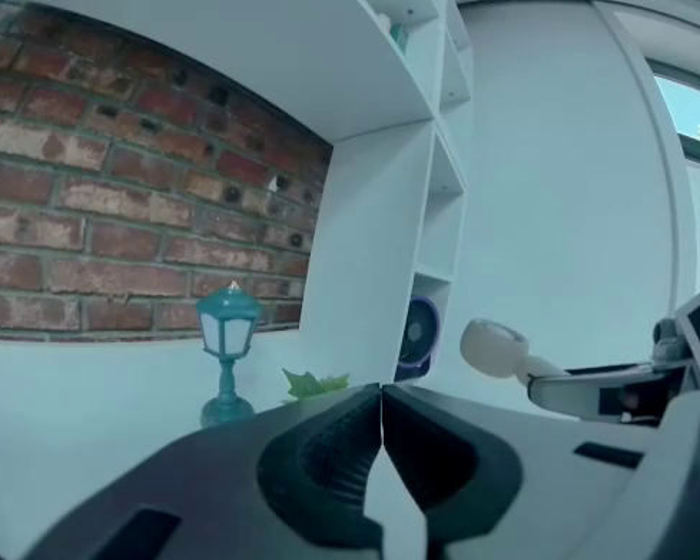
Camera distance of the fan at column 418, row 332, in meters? 0.428
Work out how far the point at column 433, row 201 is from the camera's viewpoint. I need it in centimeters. 55.3
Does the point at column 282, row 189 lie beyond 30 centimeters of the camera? Yes.
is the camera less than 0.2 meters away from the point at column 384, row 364 No.
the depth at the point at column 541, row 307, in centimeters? 44.9
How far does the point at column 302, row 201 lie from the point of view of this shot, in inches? 20.5
